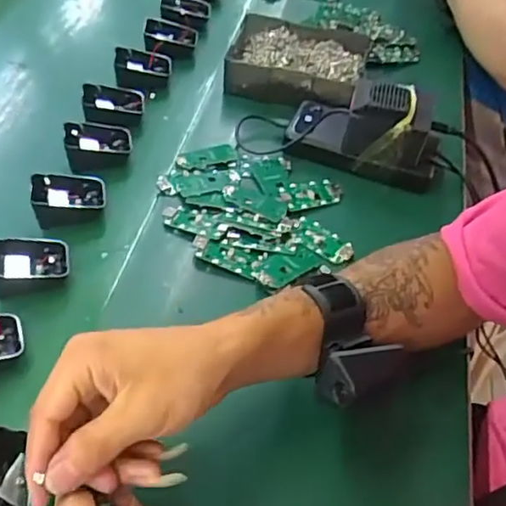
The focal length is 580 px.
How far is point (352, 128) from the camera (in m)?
0.558
